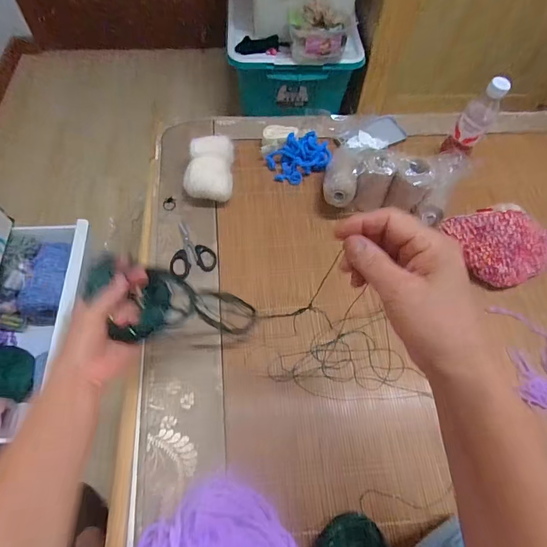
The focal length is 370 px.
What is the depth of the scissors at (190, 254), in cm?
64.1
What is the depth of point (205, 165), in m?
0.65
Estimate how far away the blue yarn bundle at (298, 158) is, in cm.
72.8
